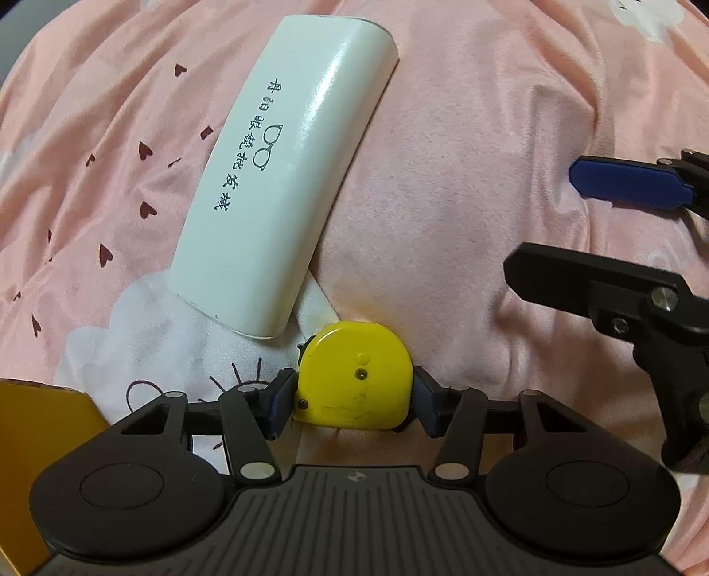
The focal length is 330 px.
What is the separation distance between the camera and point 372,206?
144mm

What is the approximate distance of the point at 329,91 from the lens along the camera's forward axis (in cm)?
12.8

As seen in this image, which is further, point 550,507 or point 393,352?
point 393,352

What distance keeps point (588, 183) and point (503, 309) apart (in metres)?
0.07

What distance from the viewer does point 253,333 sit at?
0.14 m

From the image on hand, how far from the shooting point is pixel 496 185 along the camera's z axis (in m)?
0.13

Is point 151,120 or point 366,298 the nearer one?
point 366,298

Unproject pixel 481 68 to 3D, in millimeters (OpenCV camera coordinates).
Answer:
(59, -122, 136)

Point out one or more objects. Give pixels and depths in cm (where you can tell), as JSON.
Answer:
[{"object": "white glasses case", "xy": [283, 177]}, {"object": "yellow tape measure", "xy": [354, 380], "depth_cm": 12.6}, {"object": "pink duvet", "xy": [465, 155]}]

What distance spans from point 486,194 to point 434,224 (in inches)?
1.06

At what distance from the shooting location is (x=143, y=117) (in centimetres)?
18.2

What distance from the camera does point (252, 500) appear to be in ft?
0.17

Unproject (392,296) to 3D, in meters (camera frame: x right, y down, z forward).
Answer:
(0.010, -0.002, 0.141)

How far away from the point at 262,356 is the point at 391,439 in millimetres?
70

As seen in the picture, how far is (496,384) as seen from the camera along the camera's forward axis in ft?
0.41

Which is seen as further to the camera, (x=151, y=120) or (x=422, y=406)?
(x=151, y=120)

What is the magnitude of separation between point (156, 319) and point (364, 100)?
0.15m

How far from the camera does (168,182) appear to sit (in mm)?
157
